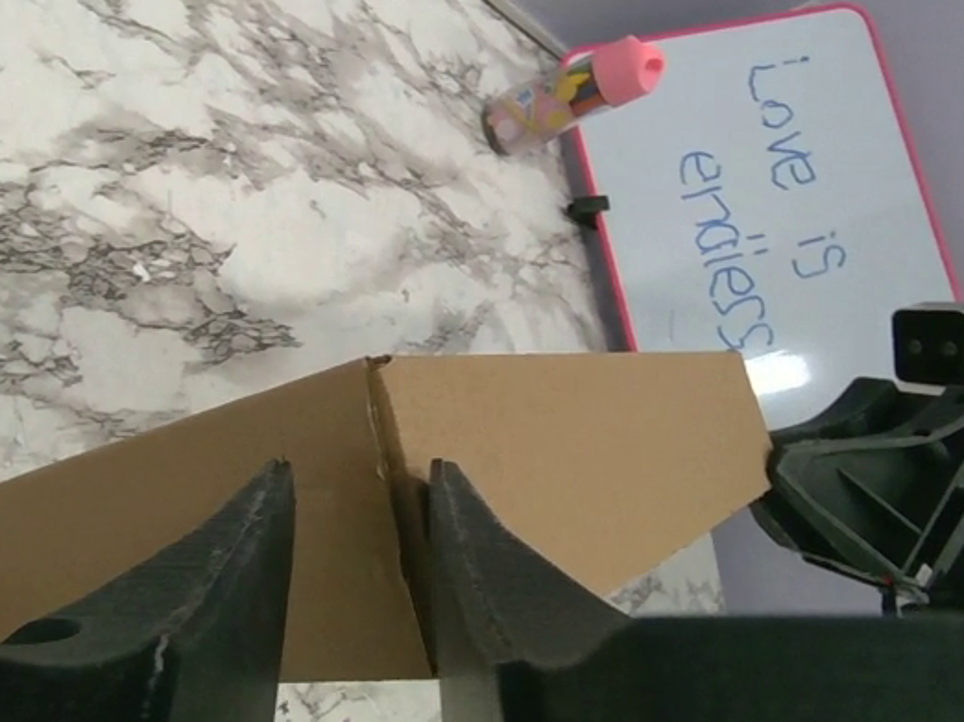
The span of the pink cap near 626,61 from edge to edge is 4.8 centimeters.
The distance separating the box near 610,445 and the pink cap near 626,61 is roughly 41.5 centimeters.
